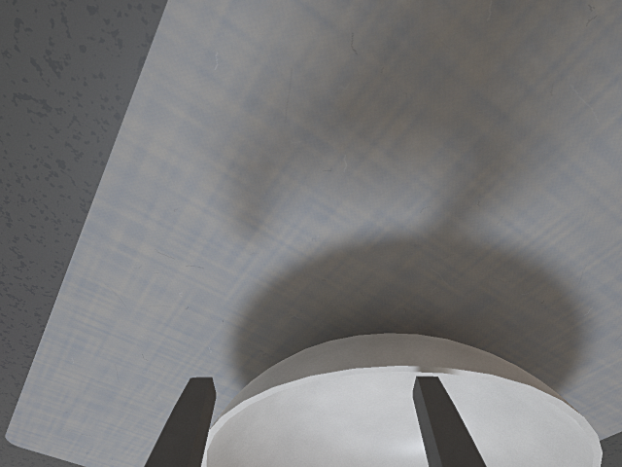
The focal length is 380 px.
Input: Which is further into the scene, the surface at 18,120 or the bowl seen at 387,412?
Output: the bowl seen at 387,412
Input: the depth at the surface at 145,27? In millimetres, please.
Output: 110 mm
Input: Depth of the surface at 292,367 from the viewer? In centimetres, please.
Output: 13.7 cm
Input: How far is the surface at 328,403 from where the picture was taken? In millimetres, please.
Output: 209 mm
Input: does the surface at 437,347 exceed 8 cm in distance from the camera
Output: yes
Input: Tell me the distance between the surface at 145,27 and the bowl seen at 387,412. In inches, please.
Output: 8.3 in
